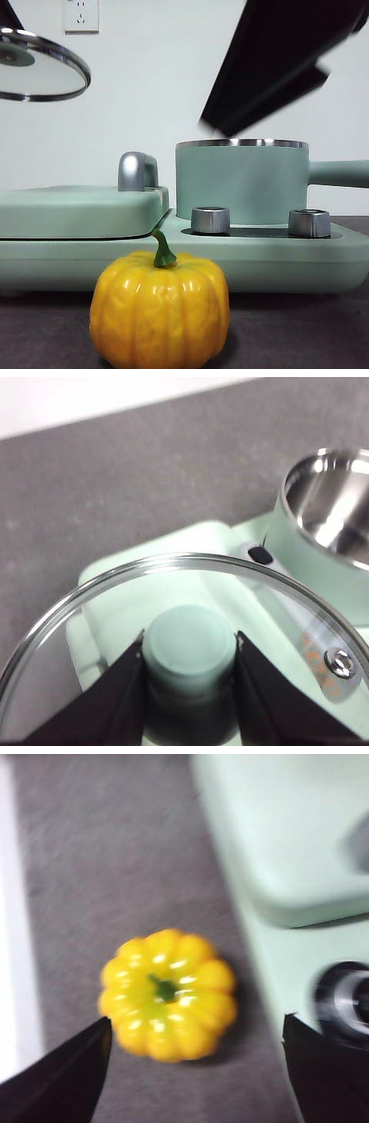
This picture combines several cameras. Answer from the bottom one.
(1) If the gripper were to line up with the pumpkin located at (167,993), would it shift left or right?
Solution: left
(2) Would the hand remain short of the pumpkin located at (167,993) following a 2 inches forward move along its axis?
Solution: yes
